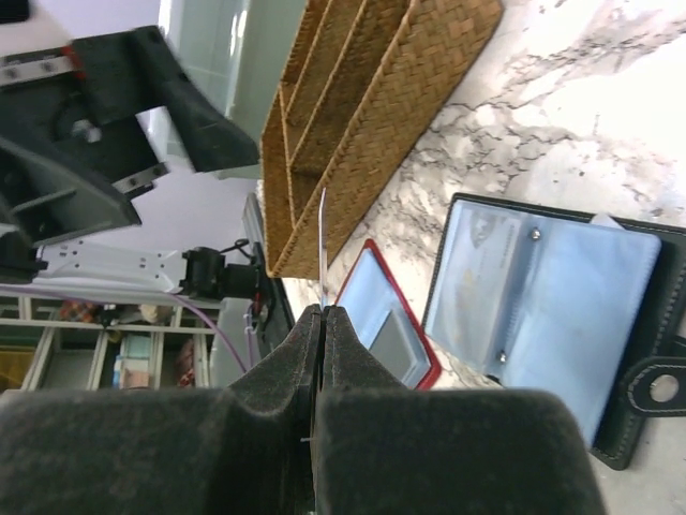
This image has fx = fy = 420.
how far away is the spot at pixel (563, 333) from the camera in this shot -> 19.8 centimeters from the camera.
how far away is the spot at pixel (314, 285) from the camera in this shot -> 53.6 centimeters from the camera.
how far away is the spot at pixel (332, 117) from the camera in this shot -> 41.4 centimeters from the camera.
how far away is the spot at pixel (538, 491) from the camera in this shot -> 2.8 centimeters from the camera.
